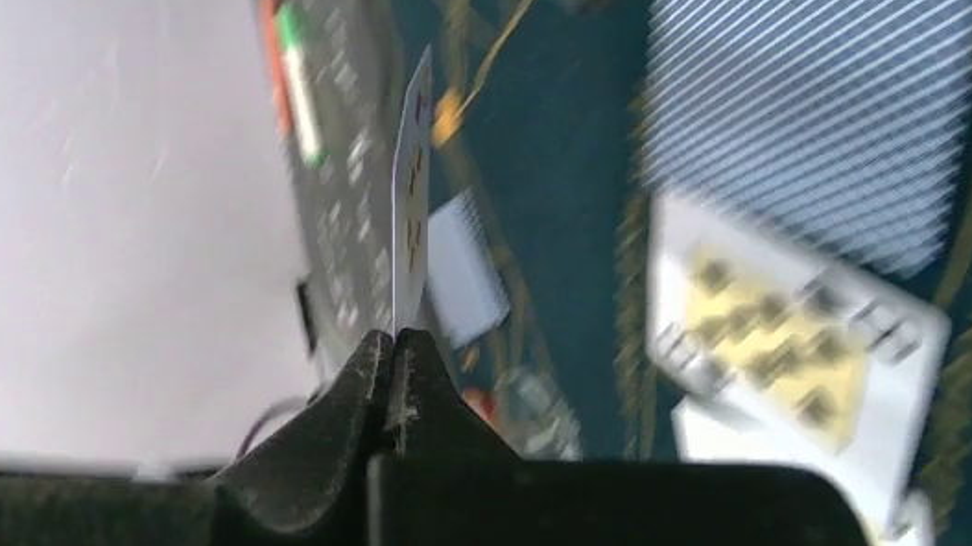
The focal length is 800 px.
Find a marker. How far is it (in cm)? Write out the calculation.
Position in the image: (301, 100)
Edges: (282, 4), (314, 165)
Size in the image = sqrt((314 - 282)^2 + (165 - 4)^2) = 164 px
Real size: about 13.6 cm
Depth = focal length * real size / size in the image = 800 * 13.6 / 164 = 66.3 cm
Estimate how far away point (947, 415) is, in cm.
17.0
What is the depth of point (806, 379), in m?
0.20
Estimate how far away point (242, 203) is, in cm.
84.3
